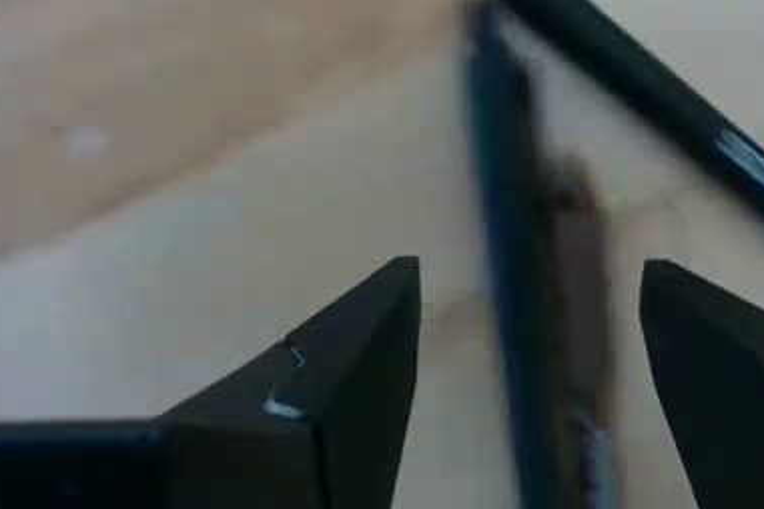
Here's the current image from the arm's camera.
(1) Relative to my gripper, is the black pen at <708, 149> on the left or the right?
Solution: That's right.
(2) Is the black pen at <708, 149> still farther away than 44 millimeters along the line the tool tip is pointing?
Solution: nope
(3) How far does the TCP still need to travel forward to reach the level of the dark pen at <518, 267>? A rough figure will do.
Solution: Around 14 millimeters forward.
